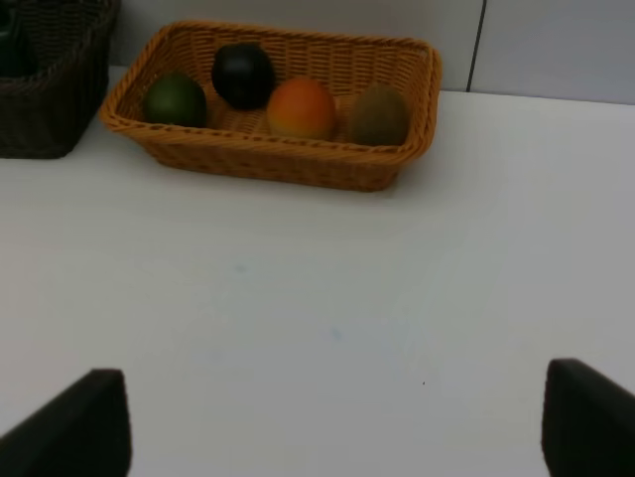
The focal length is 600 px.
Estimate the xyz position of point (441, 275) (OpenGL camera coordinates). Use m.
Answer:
(0.097, -0.029, -0.485)

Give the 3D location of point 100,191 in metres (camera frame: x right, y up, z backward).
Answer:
(-0.201, 0.045, -0.558)

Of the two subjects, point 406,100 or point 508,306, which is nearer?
point 508,306

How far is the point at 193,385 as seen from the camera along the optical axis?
16.53 inches

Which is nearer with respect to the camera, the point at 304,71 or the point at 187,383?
the point at 187,383

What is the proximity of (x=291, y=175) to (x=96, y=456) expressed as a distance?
1.503 feet

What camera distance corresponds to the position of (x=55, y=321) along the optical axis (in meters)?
0.458

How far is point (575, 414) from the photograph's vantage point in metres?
0.099

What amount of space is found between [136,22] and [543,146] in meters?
0.460

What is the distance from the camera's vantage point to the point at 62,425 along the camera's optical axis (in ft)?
0.292

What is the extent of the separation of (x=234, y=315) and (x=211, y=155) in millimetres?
158

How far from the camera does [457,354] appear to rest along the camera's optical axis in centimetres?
43.5

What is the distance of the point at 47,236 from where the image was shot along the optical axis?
520 millimetres

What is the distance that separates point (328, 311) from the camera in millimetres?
462

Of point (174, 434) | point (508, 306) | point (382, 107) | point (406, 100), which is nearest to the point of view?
point (174, 434)

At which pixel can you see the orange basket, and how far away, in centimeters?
(278, 158), 52.3 centimeters

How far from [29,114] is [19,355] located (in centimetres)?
22.3

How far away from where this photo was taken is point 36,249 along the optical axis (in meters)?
0.509
